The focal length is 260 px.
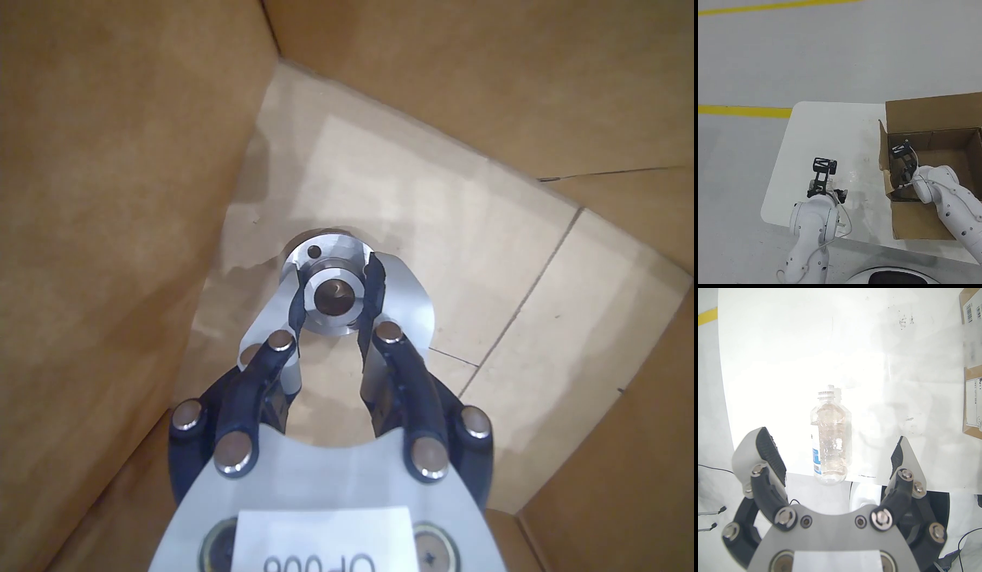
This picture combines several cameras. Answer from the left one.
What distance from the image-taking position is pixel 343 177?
0.14 metres

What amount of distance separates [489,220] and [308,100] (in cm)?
11.4

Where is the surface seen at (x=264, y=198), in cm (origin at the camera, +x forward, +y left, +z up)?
(13.9, 3.7, 4.3)

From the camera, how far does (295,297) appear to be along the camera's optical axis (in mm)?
110

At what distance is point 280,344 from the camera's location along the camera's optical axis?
0.09 meters

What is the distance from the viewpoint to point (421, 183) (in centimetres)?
13.5

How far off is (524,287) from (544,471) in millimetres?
157

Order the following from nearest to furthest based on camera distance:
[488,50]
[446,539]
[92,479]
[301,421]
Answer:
[446,539], [488,50], [92,479], [301,421]

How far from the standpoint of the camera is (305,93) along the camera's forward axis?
126mm

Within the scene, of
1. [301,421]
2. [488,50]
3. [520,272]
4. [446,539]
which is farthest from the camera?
[301,421]

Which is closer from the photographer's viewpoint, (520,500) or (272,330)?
(272,330)

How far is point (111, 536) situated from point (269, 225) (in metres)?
0.16

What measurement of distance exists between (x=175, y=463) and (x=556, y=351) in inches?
8.09

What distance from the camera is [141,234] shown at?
0.08 metres

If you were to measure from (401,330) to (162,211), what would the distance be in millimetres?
90

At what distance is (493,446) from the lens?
0.206 feet

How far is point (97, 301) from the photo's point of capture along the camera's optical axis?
0.236 feet

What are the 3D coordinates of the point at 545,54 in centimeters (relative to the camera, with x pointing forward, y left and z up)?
(5.7, -5.3, 5.6)

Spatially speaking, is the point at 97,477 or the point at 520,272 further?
the point at 520,272

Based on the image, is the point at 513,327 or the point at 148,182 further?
the point at 513,327

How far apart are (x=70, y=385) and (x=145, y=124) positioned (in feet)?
0.25

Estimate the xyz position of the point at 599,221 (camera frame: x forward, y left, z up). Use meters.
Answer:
(0.136, -0.153, 0.032)

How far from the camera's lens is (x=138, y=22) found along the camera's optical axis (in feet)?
0.16
